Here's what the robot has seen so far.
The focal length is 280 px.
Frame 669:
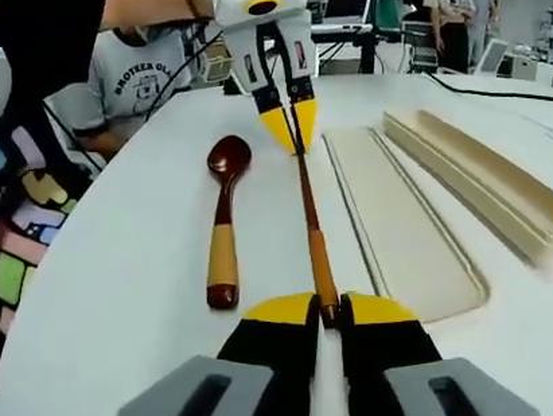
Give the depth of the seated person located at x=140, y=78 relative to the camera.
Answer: Roughly 0.65 m.
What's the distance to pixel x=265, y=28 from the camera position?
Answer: Roughly 0.22 m.
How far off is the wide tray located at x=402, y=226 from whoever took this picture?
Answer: Roughly 0.16 m.
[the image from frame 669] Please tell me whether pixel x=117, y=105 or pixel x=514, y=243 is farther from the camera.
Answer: Pixel x=117, y=105.
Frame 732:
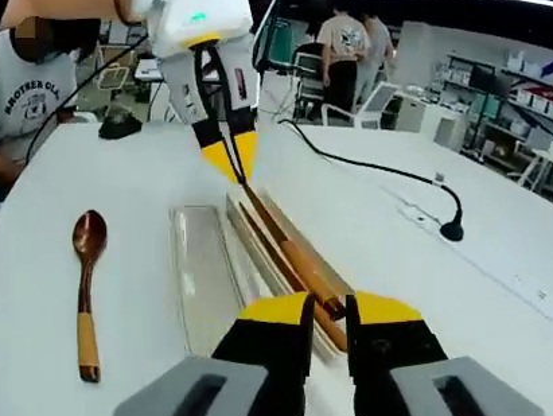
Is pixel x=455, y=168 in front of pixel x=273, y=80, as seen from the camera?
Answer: Yes.
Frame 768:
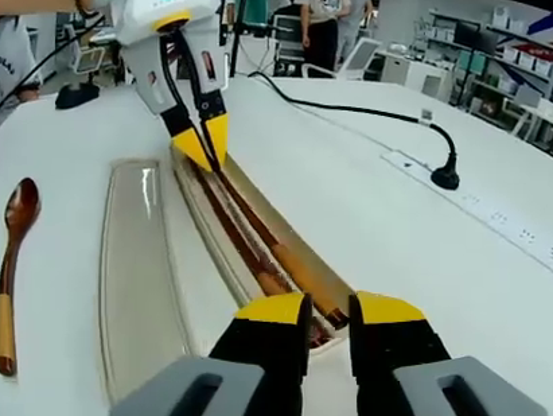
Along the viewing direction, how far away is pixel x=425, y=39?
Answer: Roughly 4.04 m.
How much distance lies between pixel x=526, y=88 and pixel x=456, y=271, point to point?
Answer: Roughly 4.79 m.
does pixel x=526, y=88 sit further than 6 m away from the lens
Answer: No.
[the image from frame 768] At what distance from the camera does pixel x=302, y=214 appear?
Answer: Roughly 0.24 m.
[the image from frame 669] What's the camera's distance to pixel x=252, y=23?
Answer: Roughly 0.21 m.
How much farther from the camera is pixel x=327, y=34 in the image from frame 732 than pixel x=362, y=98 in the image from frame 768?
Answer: 1.70 m.
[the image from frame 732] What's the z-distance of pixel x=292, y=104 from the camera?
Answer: Roughly 2.01 m.
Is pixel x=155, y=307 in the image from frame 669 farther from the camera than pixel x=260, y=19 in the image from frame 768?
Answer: No.
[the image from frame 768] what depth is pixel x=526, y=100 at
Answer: Roughly 2.82 m.
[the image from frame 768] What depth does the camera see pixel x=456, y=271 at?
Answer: Roughly 0.19 m.
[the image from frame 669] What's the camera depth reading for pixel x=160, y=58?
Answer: Roughly 0.66 m.
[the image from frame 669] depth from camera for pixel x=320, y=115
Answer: Roughly 0.36 m.
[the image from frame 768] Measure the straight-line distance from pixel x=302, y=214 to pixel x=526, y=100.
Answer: Roughly 4.78 m.
